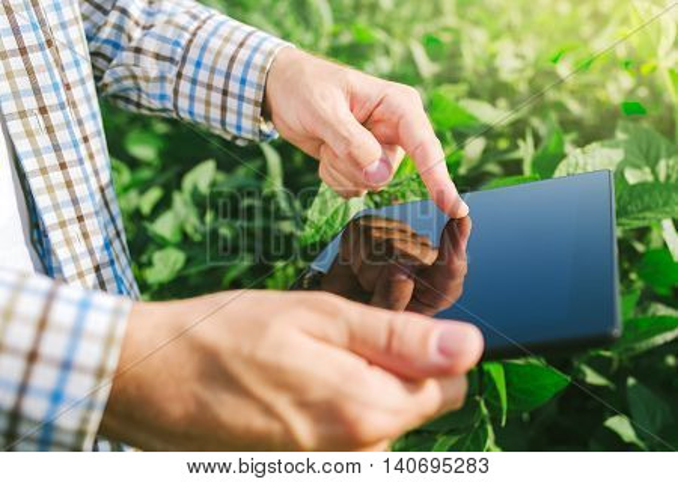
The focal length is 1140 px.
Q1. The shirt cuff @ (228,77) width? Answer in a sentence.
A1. To fit around the shirt cuff @ (228,77), the fingers should spread 9.4 cm.

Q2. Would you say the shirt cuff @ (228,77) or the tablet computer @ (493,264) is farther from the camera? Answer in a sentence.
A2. Of the two, the shirt cuff @ (228,77) and the tablet computer @ (493,264), the farther is the shirt cuff.

